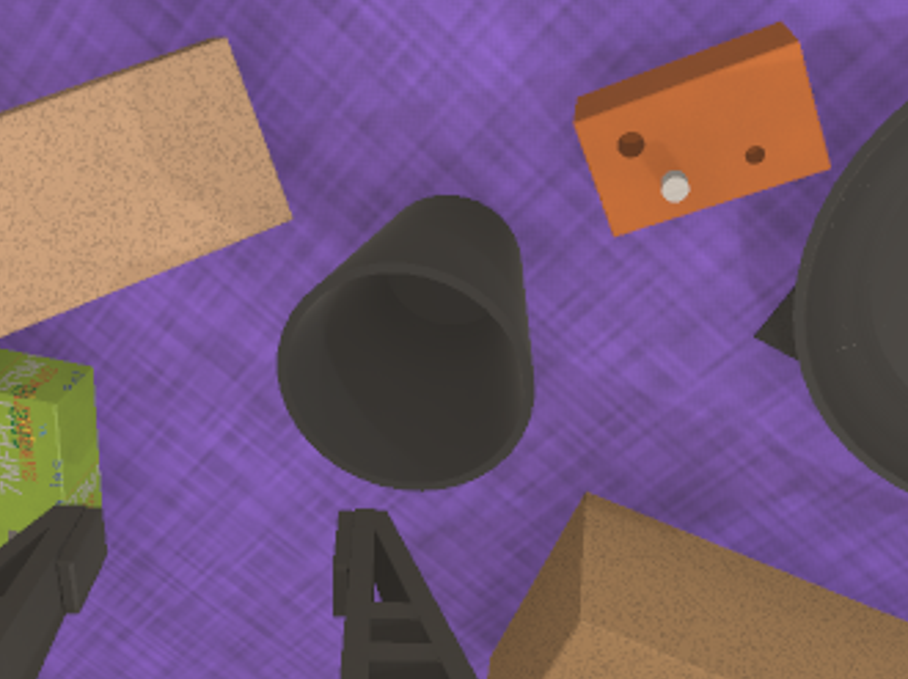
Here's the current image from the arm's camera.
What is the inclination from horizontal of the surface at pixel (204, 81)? ~33°
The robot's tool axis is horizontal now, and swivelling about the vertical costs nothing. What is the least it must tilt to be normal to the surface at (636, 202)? ~90°
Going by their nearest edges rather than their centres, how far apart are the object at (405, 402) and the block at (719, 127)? ~0.03 meters
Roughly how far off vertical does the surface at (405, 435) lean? ~8°
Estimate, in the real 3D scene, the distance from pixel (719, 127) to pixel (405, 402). ~0.13 meters
